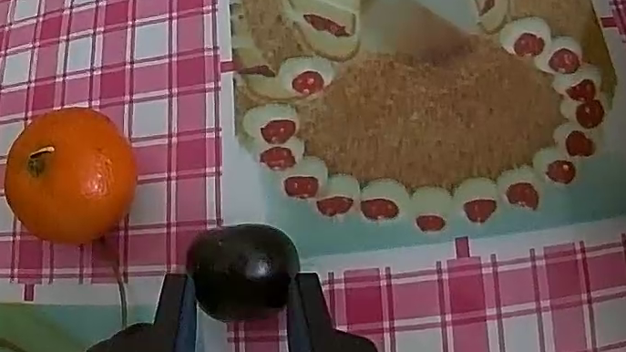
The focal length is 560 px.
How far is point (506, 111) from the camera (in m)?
0.136
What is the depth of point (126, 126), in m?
0.166
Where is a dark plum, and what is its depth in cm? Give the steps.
Pixel: (241, 273)
Endpoints: (239, 224), (248, 319)
Apparent size = √((248 - 239)² + (319 - 224)²) = 95 px
Real size ≈ 2.2 cm
Depth = focal length · real size / apparent size = 560 · 2.2 / 95 = 13.0 cm
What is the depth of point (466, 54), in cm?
14.5
